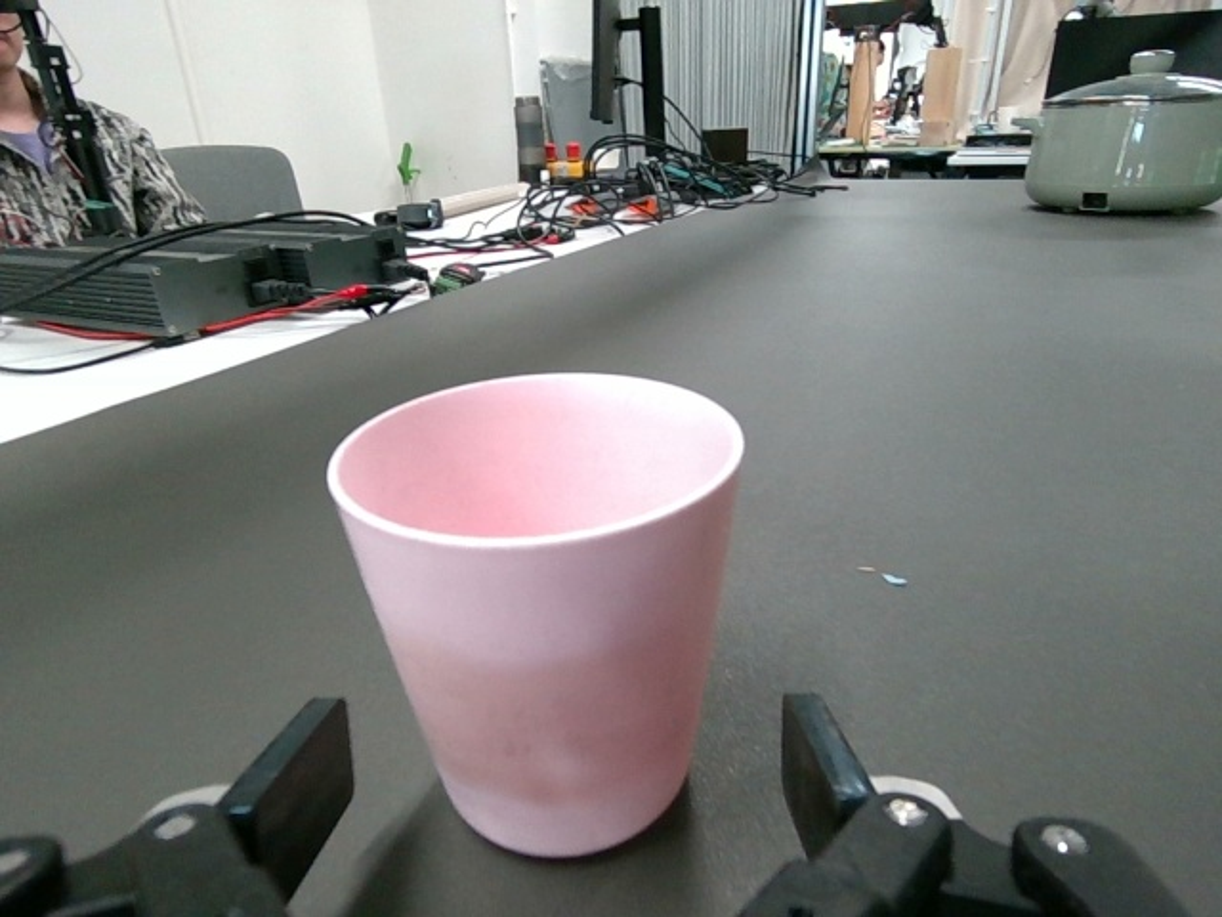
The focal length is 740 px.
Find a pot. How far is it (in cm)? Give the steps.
Location: (1131, 144)
Opposite edges: (1117, 79), (1117, 211)
Span in the image = 211 - 79 = 132 px
Actual span ≈ 17.9 cm
Depth = focal length × actual span / span in the image = 740 × 17.9 / 132 = 100.3 cm
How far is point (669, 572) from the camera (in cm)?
11.8
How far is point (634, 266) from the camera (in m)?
0.764
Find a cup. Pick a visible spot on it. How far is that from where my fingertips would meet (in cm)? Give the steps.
Where the fingertips would meet: at (571, 746), depth ≈ 16.4 cm
Cup: at (537, 520), depth ≈ 18.0 cm
Ahead = object depth - fingertip depth = 18.0 - 16.4 = 1.6 cm
Right of the fingertips ≈ -0.9 cm
Down from the fingertips ≈ -4.9 cm
Total distance = √(ahead² + right² + down²) = √(1.6² + (-0.9)² + (-4.9)²) = 5.2 cm
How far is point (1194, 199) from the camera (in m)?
0.929
